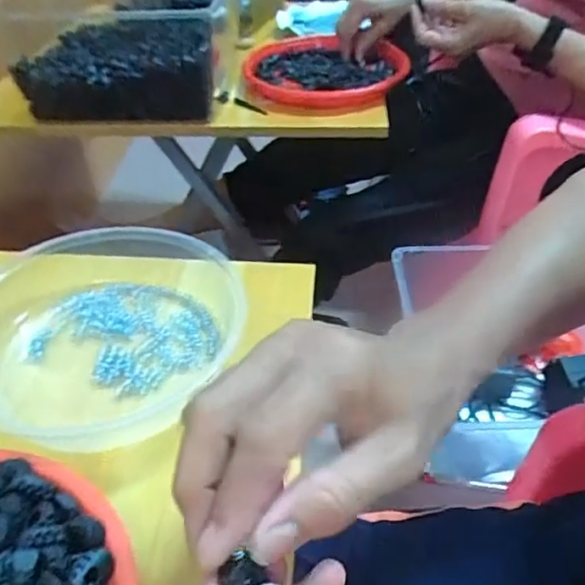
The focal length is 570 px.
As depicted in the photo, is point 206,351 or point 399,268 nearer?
point 206,351

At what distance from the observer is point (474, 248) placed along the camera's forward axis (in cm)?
76.5

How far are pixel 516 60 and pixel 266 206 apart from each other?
69.2 cm

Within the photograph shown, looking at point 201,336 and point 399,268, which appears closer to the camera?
point 201,336

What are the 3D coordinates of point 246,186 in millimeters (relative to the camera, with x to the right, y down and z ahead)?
(-104, -237, 1281)

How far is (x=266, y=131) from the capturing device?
2.471 ft

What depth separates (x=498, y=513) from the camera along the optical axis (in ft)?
1.44

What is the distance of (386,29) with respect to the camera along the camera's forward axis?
0.86 metres

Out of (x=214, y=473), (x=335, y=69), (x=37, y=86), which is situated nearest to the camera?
(x=214, y=473)

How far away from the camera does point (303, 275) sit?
482 mm

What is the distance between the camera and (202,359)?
1.278ft

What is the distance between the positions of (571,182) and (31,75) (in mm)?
677

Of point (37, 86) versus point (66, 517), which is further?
point (37, 86)

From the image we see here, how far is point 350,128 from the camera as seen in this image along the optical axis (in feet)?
2.42

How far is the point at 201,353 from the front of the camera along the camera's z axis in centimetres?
39.3

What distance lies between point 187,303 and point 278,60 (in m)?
0.60

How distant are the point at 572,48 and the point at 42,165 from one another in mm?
1022

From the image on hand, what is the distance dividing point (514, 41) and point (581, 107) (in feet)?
0.38

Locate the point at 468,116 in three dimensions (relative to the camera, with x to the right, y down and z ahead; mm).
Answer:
(264, -264, 854)

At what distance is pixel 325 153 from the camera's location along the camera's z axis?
3.826 feet

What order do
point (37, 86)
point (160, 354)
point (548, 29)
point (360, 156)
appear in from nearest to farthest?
point (160, 354) → point (548, 29) → point (37, 86) → point (360, 156)

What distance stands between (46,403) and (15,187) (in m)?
1.01

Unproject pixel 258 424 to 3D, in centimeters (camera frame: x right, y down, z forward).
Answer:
(-1.2, 4.6, 19.8)
